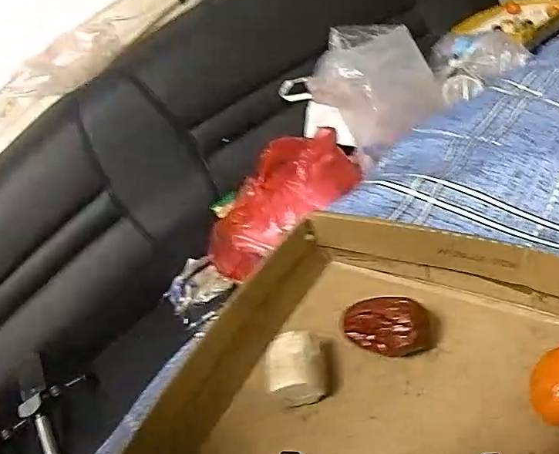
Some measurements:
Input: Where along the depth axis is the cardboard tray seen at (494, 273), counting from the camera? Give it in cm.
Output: 21.0
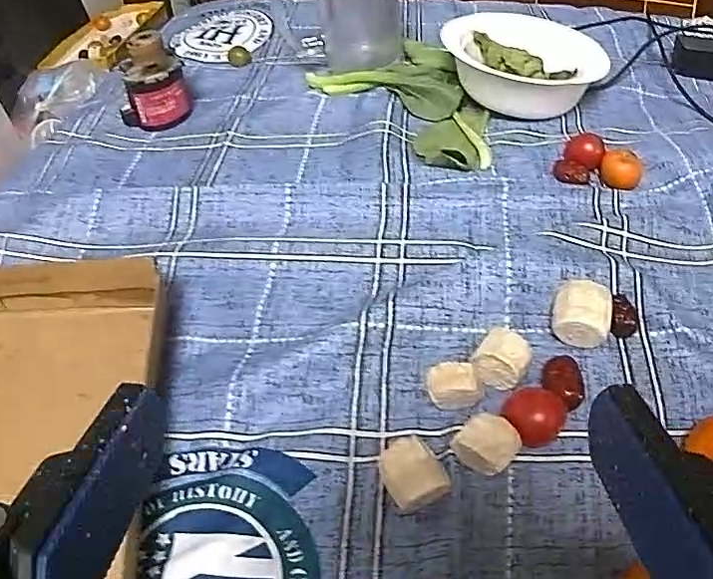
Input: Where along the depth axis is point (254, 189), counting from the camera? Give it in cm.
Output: 44.6
